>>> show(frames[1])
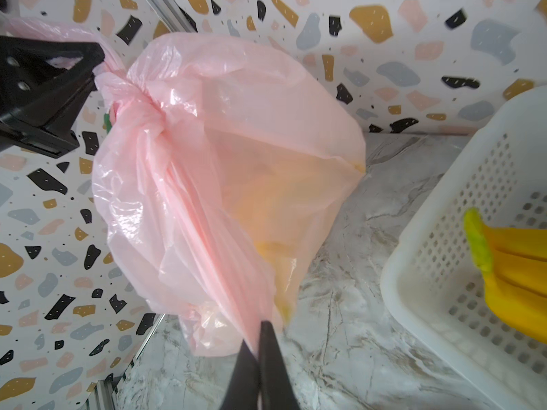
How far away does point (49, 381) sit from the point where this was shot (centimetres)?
46cm.
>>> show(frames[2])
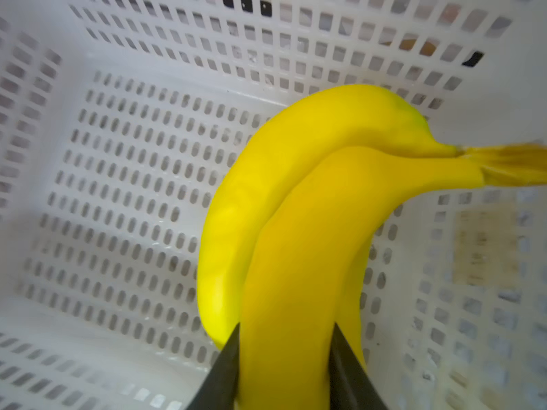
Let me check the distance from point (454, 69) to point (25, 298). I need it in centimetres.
30cm.
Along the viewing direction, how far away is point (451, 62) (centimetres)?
10cm.
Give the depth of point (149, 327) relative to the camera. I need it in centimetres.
16cm.
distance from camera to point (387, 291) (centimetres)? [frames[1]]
22cm.
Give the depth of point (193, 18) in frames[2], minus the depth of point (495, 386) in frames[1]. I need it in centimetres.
-4cm.
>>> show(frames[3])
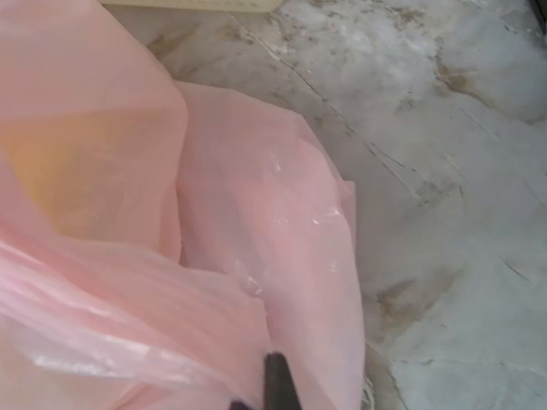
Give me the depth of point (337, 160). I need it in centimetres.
27cm.
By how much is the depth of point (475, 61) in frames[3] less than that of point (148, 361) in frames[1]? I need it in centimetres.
21cm.
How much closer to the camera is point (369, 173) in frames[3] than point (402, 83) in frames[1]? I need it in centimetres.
10cm.
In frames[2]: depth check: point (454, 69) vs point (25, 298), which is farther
Point (25, 298).
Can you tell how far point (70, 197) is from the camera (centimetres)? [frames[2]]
18cm.
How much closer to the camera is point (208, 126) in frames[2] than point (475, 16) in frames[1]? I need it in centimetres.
9cm.
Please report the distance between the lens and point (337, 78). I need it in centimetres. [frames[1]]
41cm.
